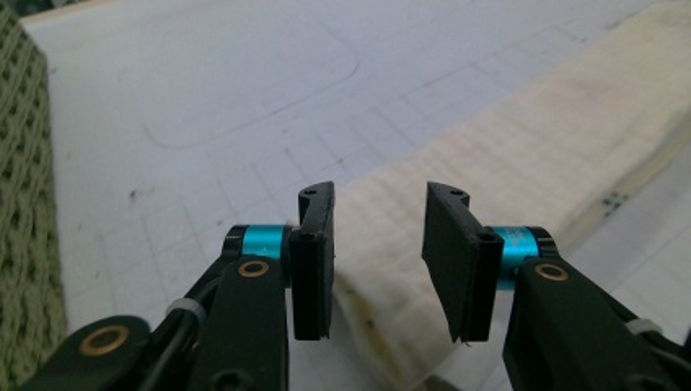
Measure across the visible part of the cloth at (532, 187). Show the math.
Actual size ≈ 8.3 cm
Edges: (472, 119), (578, 238)
Size in the image = √((578 − 472)² + (238 − 119)²) = 159 px
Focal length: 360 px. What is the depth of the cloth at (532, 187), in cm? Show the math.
Distance = focal length × actual size / size in the image = 360 × 8.3 / 159 = 18.8 cm
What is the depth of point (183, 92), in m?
0.229
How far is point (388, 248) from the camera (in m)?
0.155
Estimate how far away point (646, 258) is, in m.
0.148
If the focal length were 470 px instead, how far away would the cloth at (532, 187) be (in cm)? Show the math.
Distance = focal length × actual size / size in the image = 470 × 8.3 / 159 = 24.5 cm
